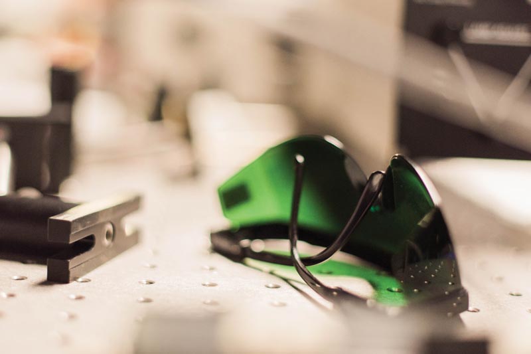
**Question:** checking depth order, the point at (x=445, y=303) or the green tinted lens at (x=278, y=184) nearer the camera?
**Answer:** The point at (x=445, y=303)

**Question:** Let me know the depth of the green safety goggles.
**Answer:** 40.6 cm

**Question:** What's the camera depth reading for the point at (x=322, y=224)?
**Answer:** 42.1 cm

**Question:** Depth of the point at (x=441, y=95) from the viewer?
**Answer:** 47.1 cm

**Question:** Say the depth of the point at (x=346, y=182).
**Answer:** 40.0 cm

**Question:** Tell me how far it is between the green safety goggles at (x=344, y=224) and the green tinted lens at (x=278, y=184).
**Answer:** 4.5 cm

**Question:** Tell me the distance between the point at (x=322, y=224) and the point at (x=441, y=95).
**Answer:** 12.0 cm

